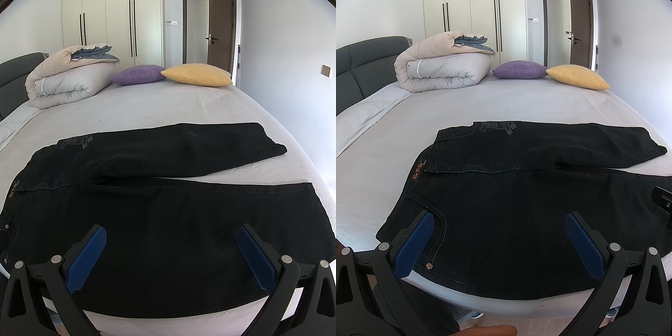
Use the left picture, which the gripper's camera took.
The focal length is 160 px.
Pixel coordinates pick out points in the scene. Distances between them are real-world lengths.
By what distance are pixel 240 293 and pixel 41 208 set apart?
388mm

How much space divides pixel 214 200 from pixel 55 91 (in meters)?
1.266

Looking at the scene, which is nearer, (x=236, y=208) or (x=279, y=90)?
(x=236, y=208)

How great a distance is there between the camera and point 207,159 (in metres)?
0.338

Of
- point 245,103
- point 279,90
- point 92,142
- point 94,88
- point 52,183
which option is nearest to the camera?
point 52,183

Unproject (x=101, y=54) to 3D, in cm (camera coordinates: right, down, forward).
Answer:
(-58.6, -100.5, 105.4)

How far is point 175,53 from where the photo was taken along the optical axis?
281.2cm

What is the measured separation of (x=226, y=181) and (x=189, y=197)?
3.39 inches

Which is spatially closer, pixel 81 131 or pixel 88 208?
pixel 88 208

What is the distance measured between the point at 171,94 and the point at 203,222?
0.693m

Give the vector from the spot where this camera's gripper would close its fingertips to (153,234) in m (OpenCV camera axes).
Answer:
(-0.027, 0.051, 0.094)

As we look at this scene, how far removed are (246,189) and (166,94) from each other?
2.174 feet

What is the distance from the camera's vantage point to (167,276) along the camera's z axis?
17.1 centimetres

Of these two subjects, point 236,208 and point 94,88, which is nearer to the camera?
point 236,208

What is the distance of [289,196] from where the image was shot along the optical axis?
253 mm

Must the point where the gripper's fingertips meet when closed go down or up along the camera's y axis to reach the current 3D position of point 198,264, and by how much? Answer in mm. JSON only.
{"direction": "down", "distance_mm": 81}

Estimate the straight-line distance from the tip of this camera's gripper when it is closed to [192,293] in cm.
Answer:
11.3

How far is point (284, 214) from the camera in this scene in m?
0.226

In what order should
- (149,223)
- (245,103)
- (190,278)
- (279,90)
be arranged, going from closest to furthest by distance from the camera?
(190,278) < (149,223) < (245,103) < (279,90)

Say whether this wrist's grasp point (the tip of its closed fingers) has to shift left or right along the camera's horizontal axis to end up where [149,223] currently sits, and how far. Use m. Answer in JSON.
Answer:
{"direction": "left", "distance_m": 0.034}

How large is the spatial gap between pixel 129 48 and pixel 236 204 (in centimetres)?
301.3

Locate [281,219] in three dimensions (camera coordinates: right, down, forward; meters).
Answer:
(0.200, 0.086, 0.219)

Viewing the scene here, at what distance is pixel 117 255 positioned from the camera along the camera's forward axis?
19.5 centimetres

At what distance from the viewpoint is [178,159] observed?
13.55 inches

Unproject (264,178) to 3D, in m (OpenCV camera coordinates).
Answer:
(0.201, 0.019, 0.292)

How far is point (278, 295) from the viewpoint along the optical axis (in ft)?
0.115

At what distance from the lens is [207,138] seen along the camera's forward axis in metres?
0.407
